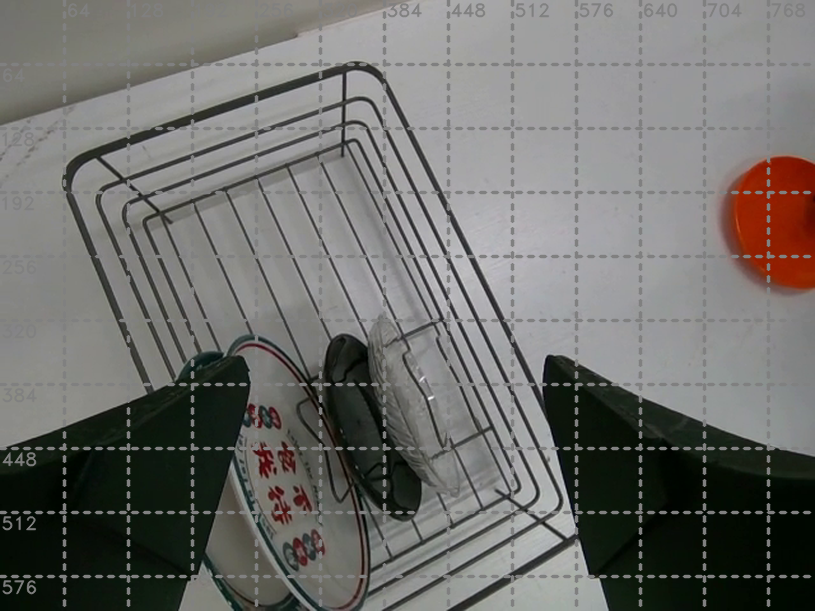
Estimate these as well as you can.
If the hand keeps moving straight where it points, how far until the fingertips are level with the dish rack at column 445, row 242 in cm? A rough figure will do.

28

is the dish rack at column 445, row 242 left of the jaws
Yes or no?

No.

